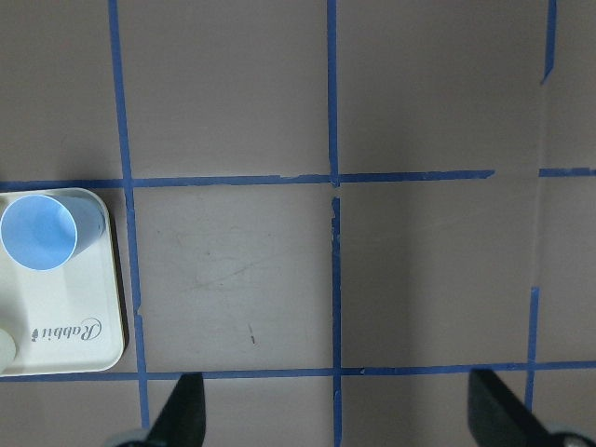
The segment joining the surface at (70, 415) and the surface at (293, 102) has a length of 48.0 centimetres.
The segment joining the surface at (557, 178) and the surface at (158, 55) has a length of 48.0 centimetres.
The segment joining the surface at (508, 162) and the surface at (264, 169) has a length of 28.4 centimetres.
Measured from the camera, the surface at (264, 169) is 50.4 centimetres away.
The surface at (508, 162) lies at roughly 50.2 centimetres from the camera.
